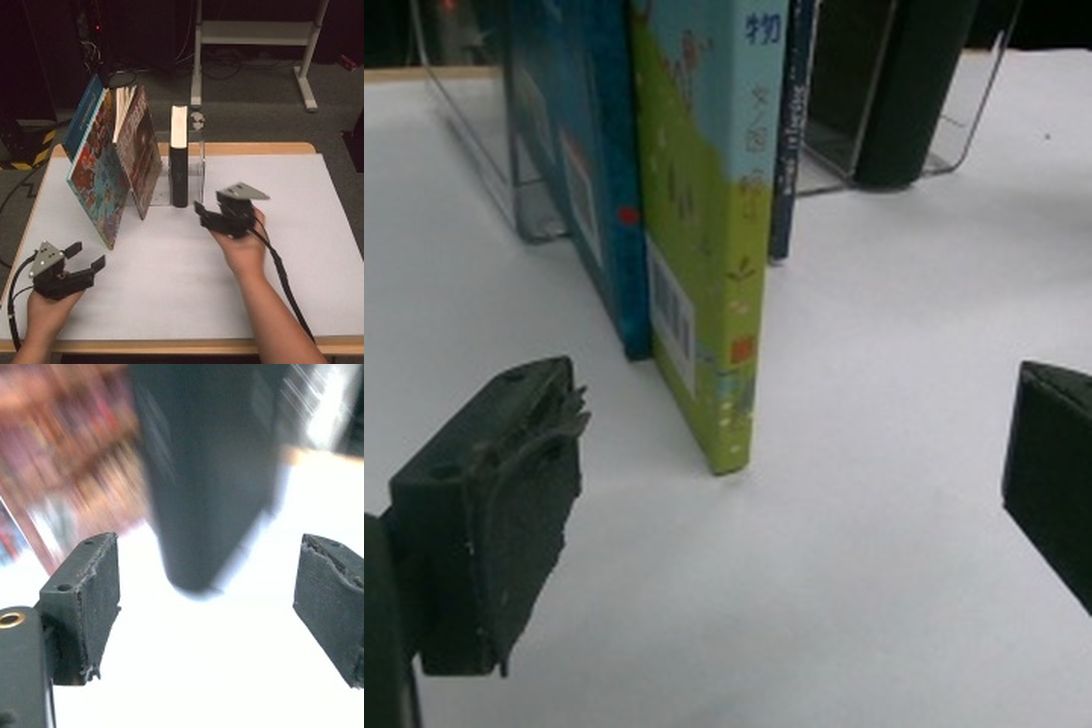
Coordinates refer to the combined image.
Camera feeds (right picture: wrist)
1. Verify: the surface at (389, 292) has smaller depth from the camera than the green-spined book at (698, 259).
No
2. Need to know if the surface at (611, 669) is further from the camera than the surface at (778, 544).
No
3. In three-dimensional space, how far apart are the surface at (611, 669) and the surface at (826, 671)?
4.5 centimetres
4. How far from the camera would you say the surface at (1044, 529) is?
9.0 centimetres
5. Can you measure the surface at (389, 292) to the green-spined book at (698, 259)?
12.9 centimetres
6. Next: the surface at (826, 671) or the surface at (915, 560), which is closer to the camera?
The surface at (826, 671)
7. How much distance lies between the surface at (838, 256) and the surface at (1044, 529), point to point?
19.3 centimetres
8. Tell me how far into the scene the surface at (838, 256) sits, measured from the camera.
27.1 centimetres
